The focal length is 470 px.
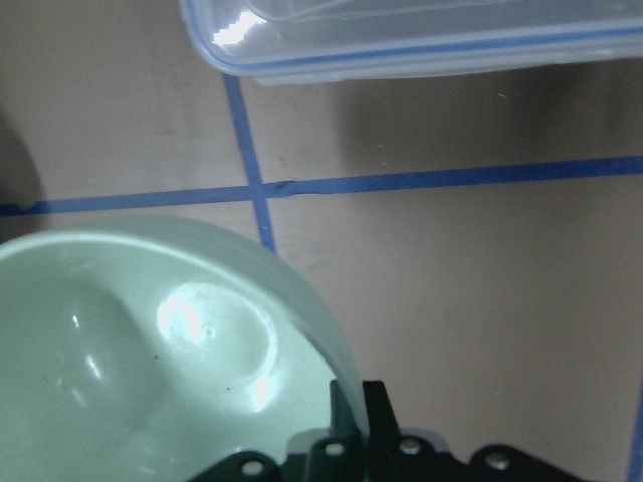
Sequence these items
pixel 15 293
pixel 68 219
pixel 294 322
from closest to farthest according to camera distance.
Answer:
pixel 294 322 → pixel 15 293 → pixel 68 219

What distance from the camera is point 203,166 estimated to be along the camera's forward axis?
296 millimetres

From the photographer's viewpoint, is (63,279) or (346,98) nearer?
(63,279)

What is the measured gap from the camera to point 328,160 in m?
0.28

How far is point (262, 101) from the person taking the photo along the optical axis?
10.68 inches

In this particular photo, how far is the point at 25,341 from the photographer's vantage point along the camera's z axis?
6.08 inches

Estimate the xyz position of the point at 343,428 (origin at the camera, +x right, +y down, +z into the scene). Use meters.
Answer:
(0.005, 0.050, 0.126)

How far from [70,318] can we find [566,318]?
27.0 centimetres

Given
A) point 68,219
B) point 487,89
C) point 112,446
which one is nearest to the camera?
point 112,446

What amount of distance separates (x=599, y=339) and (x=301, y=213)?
201 millimetres

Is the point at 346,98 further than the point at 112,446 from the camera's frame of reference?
Yes

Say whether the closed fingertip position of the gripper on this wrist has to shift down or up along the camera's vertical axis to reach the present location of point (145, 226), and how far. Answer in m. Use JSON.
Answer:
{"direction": "up", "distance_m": 0.062}

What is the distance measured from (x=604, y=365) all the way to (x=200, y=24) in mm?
302

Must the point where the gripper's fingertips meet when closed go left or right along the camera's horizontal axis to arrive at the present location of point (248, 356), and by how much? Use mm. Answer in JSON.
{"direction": "left", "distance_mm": 41}

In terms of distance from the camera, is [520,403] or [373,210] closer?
[373,210]

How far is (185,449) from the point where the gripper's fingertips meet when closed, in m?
0.07

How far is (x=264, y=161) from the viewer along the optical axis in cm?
28.6

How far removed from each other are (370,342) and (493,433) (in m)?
0.11

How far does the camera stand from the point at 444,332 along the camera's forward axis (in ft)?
1.01

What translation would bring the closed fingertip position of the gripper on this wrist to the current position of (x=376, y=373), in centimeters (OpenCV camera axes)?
(2.6, 3.5, 17.2)

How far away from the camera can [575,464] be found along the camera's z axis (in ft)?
1.09

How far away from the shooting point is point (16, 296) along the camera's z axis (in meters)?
0.14

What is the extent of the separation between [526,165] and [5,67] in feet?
1.07

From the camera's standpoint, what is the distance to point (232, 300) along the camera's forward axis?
0.17 meters

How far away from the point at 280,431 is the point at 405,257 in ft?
0.48

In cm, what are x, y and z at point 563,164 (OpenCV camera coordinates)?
(13.0, -4.2, 25.2)

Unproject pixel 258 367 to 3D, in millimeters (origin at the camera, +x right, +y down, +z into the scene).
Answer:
(-25, 49, 182)
